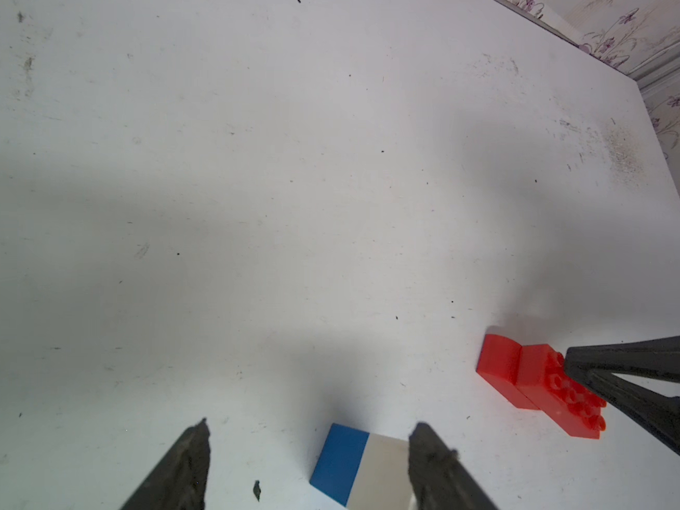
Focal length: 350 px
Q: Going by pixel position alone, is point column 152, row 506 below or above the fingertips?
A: below
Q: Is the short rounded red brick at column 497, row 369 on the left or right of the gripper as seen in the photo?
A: right
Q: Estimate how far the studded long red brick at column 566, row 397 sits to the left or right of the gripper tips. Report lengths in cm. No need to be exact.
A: right 17 cm
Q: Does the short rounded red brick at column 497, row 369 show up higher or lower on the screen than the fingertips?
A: higher
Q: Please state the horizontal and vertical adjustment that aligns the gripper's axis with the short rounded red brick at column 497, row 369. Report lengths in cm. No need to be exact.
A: right 14 cm; down 11 cm
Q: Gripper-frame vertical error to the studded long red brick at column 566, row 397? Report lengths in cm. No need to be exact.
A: down 10 cm
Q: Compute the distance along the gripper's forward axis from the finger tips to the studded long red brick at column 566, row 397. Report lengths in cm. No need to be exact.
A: 10 cm
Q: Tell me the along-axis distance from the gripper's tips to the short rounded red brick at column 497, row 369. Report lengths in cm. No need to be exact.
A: 13 cm
